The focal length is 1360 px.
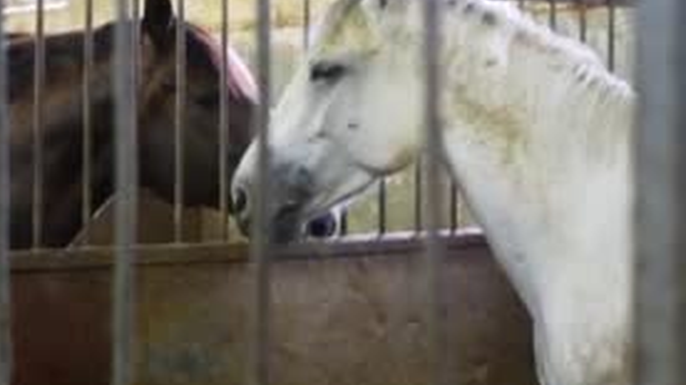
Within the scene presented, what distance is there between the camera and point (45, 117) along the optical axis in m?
3.00

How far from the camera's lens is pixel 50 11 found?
245 inches

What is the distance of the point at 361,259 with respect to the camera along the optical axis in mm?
2725

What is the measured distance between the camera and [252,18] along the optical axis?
17.2 feet

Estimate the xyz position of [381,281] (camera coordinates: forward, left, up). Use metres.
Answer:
(2.76, -0.08, -0.18)

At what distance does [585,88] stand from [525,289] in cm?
34

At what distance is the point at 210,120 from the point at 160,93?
0.43 feet

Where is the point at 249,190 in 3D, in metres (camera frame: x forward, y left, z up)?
(2.38, 0.16, 0.00)

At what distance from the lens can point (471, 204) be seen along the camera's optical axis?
7.39 feet

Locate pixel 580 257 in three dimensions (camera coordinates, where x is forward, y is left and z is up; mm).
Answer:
(2034, -354, -96)

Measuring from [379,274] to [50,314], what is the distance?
704 millimetres

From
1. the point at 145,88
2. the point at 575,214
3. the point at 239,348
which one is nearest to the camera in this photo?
the point at 575,214

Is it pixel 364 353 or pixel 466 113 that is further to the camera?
pixel 364 353

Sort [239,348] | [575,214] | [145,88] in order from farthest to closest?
[145,88]
[239,348]
[575,214]

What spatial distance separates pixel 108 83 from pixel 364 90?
925 millimetres

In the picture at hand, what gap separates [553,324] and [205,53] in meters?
1.37

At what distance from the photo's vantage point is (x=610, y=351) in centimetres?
194

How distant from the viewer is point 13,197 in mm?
2989

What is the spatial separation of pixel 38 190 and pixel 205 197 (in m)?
0.70

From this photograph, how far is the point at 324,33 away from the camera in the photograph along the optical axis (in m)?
2.30

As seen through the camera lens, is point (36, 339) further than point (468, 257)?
No

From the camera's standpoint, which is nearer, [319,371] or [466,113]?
[466,113]

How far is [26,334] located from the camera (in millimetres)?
2318
